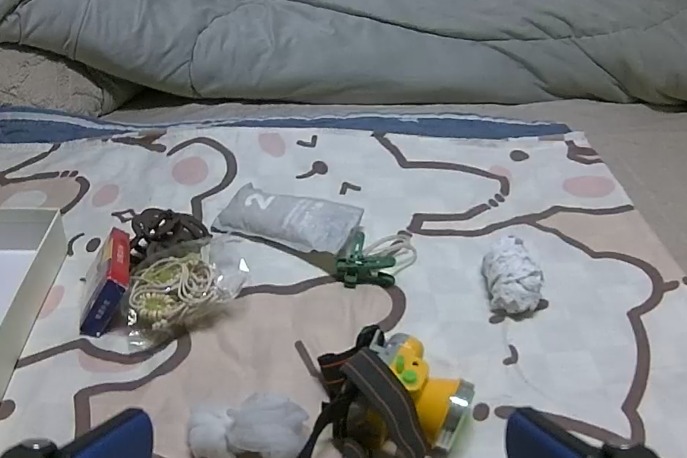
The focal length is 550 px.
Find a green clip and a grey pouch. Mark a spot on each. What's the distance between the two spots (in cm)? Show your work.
Green clip: pixel (352, 267), depth ~ 47.2 cm
Grey pouch: pixel (304, 223), depth ~ 50.5 cm
Offset in the image plane ~ 6.0 cm
Depth offset = 50.5 - 47.2 = 3.3 cm
Total distance = sqrt(offset in the image plane**2 + depth offset**2) = sqrt(6.0**2 + 3.3**2) = 6.8 cm
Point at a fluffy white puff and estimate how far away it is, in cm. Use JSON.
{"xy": [263, 426], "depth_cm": 31.6}
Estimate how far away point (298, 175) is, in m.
0.601
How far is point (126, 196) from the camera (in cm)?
58.8
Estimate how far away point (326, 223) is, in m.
0.506
